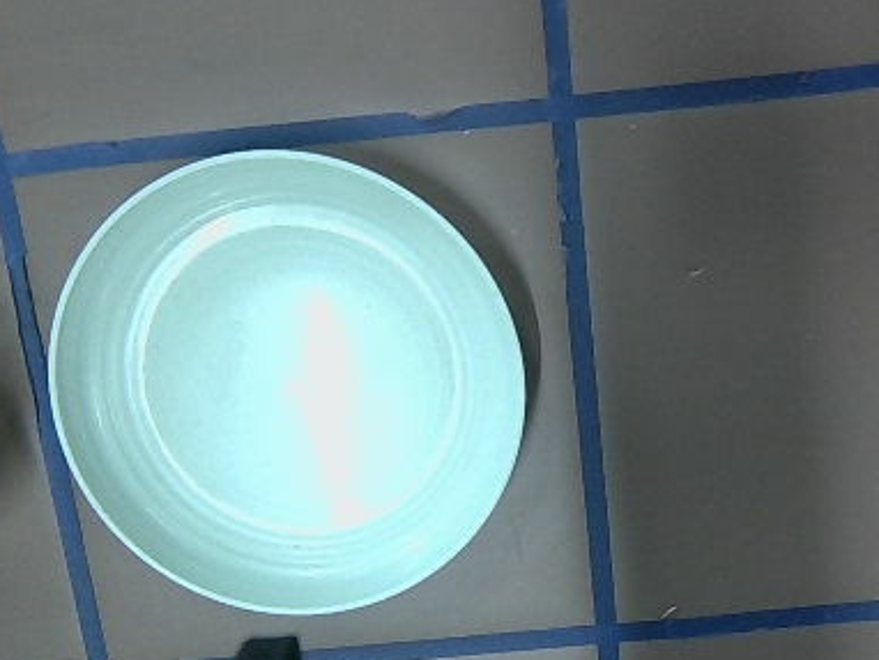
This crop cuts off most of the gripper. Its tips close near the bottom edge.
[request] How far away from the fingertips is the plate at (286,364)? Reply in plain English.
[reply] The Euclidean distance from the gripper fingertips to the plate at (286,364) is 33.2cm.
